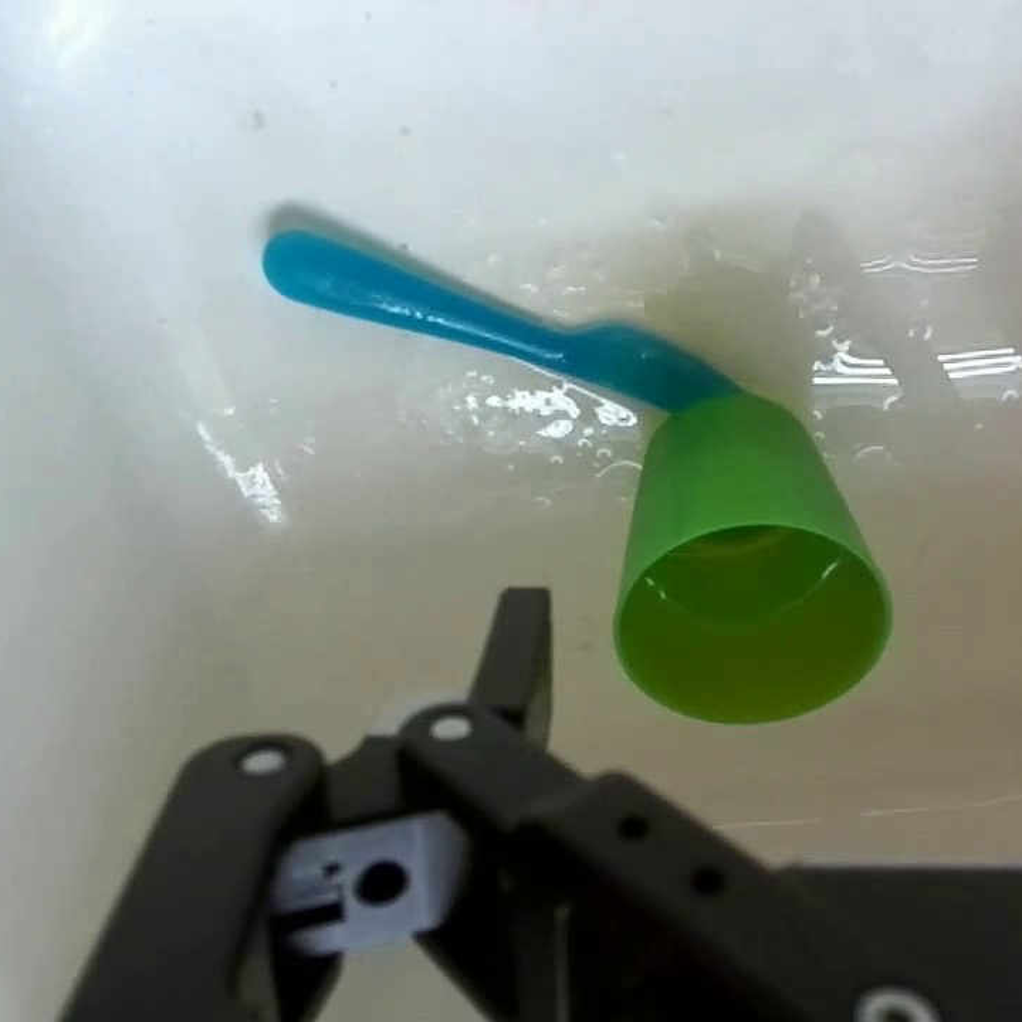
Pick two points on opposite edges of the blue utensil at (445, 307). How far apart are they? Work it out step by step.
Real span ≈ 14.8 cm
Edges: (264, 254), (731, 391)
Apparent span = √((731 - 264)² + (391 - 254)²) = 487 px
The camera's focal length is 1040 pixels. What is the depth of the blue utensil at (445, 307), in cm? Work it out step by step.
Distance = focal length × real span / apparent span = 1040 × 14.8 / 487 = 31.6 cm
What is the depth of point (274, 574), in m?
0.382
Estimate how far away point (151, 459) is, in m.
0.347
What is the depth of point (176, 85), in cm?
28.8
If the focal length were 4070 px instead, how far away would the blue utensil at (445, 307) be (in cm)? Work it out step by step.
Distance = focal length × real span / apparent span = 4070 × 14.8 / 487 = 123.7 cm
